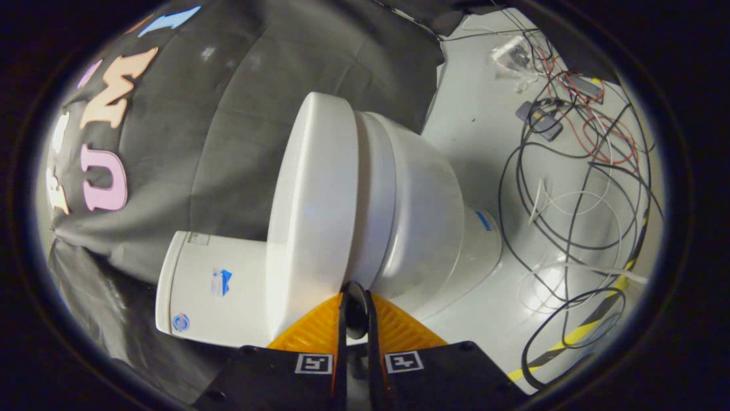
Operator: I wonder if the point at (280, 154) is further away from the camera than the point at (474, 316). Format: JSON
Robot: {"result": true}
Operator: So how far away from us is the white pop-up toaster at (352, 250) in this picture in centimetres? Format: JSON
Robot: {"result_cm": null}
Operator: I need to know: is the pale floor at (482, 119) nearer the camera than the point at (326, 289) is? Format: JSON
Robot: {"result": false}
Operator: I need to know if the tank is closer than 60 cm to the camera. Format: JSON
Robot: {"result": true}
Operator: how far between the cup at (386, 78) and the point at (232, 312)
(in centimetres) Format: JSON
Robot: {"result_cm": null}
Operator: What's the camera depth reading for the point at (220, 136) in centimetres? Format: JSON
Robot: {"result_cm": 52.3}
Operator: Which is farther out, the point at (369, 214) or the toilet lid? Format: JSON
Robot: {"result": "point at (369, 214)"}
